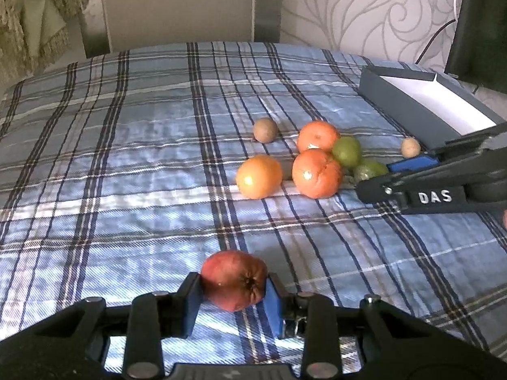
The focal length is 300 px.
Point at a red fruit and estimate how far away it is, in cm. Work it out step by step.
Pixel: (232, 276)
Endpoints: (228, 311), (237, 250)
Size in the image = √((237 - 228)² + (311 - 250)²) = 62 px
Actual size ≈ 3.0 cm
Distance from the camera = focal length × actual size / size in the image = 300 × 3.0 / 62 = 14.5 cm
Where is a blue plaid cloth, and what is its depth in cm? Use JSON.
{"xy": [102, 186], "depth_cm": 24.3}
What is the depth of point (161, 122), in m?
0.316
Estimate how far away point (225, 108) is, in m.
0.337
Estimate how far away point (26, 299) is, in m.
0.158
